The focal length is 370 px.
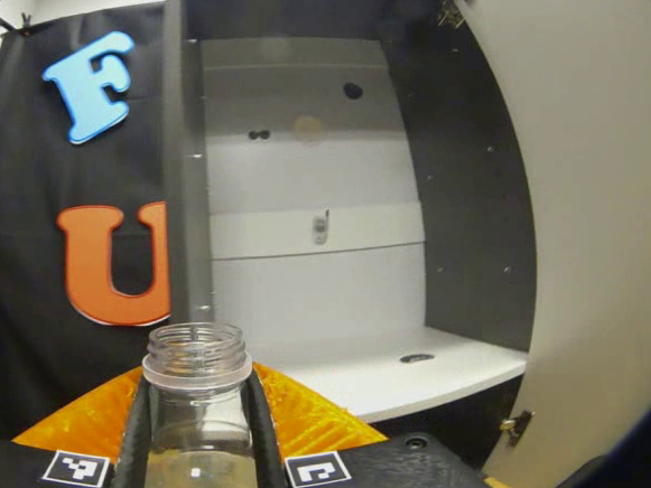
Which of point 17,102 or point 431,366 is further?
point 17,102

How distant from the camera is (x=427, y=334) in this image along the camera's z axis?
1.790ft

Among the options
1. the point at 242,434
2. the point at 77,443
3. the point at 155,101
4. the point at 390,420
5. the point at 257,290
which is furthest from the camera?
the point at 155,101

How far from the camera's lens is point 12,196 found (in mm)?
545

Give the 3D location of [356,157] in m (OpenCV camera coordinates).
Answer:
(0.055, -0.152, 0.556)

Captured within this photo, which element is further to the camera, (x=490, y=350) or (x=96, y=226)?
(x=96, y=226)

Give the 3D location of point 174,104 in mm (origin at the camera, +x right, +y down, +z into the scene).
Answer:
(-105, -116, 225)

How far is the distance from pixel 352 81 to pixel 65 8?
4.884 feet

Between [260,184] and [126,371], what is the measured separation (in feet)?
1.645

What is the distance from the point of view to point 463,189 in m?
0.463

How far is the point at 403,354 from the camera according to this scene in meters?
0.456

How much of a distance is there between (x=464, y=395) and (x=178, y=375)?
302mm

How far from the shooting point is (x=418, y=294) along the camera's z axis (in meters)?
0.583

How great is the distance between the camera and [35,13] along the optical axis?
0.912m

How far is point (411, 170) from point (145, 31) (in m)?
0.774

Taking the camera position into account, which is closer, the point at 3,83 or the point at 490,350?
the point at 490,350

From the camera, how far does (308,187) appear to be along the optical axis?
1.766ft

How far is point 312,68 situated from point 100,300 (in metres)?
0.639

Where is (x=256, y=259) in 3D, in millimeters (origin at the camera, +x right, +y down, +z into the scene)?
(-101, 26, 522)

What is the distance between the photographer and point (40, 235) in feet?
1.867

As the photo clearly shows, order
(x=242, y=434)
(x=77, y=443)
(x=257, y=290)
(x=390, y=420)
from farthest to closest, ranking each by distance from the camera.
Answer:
(x=257, y=290) → (x=390, y=420) → (x=242, y=434) → (x=77, y=443)

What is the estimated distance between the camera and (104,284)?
0.602m

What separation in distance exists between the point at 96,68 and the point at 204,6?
0.489 m
